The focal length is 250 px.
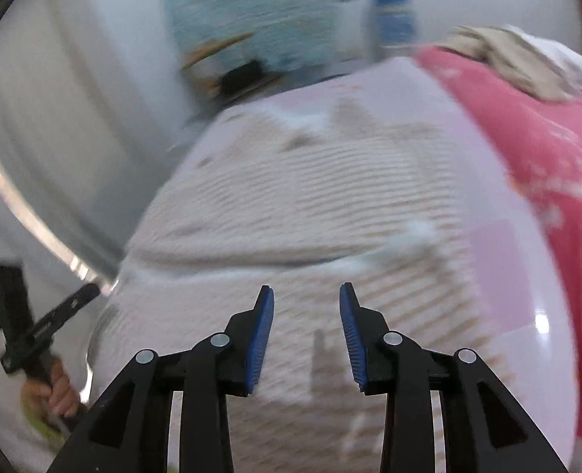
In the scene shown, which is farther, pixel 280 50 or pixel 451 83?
pixel 280 50

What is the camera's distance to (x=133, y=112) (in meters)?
1.20

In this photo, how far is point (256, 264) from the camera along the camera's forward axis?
0.697ft

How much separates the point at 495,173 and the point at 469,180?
0.04 metres

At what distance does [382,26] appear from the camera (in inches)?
42.83

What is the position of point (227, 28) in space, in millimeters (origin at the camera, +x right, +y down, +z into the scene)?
(-480, -1468, 1278)

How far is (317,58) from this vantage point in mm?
1420

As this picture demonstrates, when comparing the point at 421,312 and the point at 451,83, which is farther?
the point at 451,83

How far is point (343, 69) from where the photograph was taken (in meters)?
1.49

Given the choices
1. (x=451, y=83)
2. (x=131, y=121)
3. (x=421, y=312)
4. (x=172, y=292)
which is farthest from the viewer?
(x=131, y=121)

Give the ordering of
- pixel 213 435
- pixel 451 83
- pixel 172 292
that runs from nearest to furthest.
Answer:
1. pixel 213 435
2. pixel 172 292
3. pixel 451 83

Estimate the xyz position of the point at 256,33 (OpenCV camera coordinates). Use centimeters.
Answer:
(-27.1, -141.1, 130.9)

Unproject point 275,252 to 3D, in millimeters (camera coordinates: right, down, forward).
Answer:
(-13, 14, 214)

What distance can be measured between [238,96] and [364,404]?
4.182ft

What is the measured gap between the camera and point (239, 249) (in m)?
0.23

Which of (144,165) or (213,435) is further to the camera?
(144,165)

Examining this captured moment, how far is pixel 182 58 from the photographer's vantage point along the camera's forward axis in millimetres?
1456

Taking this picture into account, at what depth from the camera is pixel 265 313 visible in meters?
0.10

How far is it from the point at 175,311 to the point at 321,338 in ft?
0.47

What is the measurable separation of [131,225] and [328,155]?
1.42 m

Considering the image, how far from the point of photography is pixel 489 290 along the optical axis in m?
0.13

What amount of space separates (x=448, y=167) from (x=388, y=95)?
0.24 metres

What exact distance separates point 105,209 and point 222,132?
3.406ft
